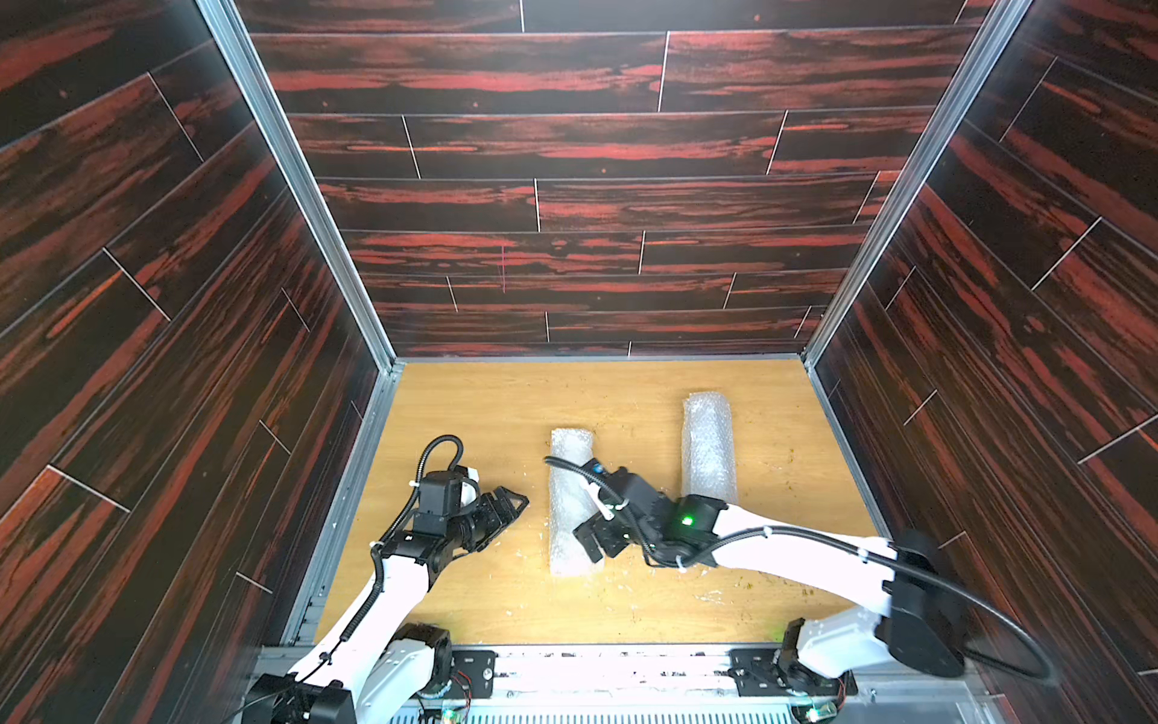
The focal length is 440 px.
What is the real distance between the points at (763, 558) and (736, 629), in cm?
39.8
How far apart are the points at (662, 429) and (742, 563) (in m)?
0.58
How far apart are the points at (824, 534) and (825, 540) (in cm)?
0.9
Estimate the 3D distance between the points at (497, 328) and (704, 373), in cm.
56.9
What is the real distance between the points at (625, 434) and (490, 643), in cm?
53.0
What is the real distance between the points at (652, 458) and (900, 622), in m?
0.63
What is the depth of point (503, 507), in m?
0.75
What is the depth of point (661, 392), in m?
1.15
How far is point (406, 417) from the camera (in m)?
1.10
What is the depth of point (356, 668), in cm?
44.2
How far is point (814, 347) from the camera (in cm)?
121.0
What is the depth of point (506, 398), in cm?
114.3
